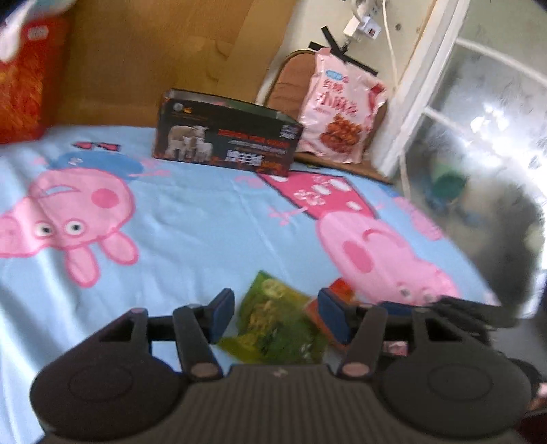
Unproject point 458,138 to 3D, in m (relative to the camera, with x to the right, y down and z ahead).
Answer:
(0.476, -0.257, 0.518)

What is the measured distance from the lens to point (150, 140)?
327 millimetres

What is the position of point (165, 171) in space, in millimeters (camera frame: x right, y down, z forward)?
(-134, -74, 270)

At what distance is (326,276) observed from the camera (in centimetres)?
22.6

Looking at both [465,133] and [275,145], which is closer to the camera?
[275,145]

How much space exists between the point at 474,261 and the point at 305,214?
21.21 inches

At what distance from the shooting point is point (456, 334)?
6.9 centimetres

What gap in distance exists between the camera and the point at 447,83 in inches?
20.02

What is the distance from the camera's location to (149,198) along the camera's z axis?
8.72 inches

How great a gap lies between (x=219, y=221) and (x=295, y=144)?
0.585 ft

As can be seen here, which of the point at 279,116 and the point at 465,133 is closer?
the point at 279,116

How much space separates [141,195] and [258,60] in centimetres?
37.1

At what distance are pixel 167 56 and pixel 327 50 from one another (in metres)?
0.301

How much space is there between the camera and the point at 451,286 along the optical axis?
11.94 inches

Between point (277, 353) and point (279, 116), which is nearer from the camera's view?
point (277, 353)

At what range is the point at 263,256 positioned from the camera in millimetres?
218

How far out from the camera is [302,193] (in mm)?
344

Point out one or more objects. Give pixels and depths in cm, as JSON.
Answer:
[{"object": "green snack packet", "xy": [274, 324], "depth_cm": 16.4}, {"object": "cartoon-pig bedsheet", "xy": [191, 219], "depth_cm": 22.2}]
